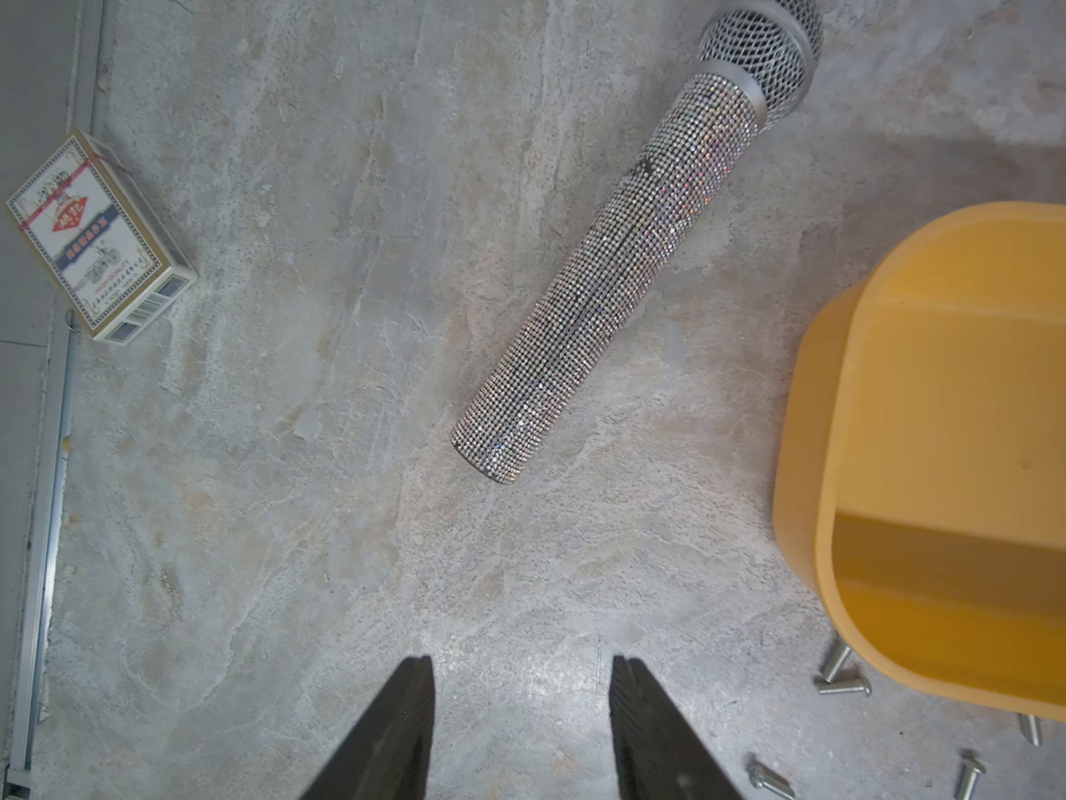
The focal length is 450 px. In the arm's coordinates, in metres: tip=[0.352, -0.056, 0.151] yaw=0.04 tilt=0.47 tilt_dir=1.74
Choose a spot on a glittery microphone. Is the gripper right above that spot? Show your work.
Glittery microphone: at (761, 40)
Where the gripper would land: (543, 519)
Gap right in the picture ≈ 0.087 m
Gap up in the picture ≈ 0.187 m
Picture right, in the arm's axes = (cos(yaw), sin(yaw)) = (cos(0.04), sin(0.04)) = (0.999, 0.040)
Picture up, in the arm's axes = (-sin(yaw), cos(yaw)) = (-0.040, 0.999)
Move = gap right × picture right + gap up × picture up = 0.087 × (0.999, 0.040) + 0.187 × (-0.040, 0.999) = (0.079, 0.190) m
New position = tip + move = (0.352, -0.056) + (0.079, 0.190) = (0.431, 0.134) m
Length of the move = √(0.079² + 0.190²) = 0.206 m
Lined up (within 0.02 m)? 0.206 ≥ 0.02, so no
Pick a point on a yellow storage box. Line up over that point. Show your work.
Yellow storage box: at (979, 498)
Where the gripper would land: (543, 519)
Gap right in the picture ≈ 0.206 m
Gap up in the picture ≈ 0.014 m
Picture right, in the arm's axes = (cos(yaw), sin(yaw)) = (cos(0.04), sin(0.04)) = (0.999, 0.040)
Picture up, in the arm's axes = (-sin(yaw), cos(yaw)) = (-0.040, 0.999)
Move = gap right × picture right + gap up × picture up = 0.206 × (0.999, 0.040) + 0.014 × (-0.040, 0.999) = (0.205, 0.022) m
New position = tip + move = (0.352, -0.056) + (0.205, 0.022) = (0.557, -0.034) m
Length of the move = √(0.205² + 0.022²) = 0.206 m
Lined up before the move (within 0.02 m)? 0.206 ≥ 0.02, so no
